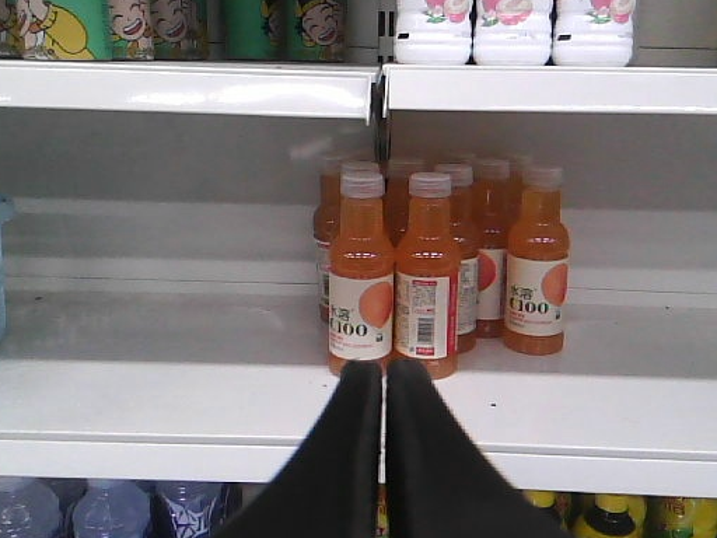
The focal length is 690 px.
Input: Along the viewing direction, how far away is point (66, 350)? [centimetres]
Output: 73.3
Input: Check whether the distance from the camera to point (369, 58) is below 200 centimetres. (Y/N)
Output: Y.
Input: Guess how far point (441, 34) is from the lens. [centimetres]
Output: 53.8
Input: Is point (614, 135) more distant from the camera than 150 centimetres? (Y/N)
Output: N.
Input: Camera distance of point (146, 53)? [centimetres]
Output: 60.6
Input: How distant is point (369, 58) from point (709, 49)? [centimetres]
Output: 38.8
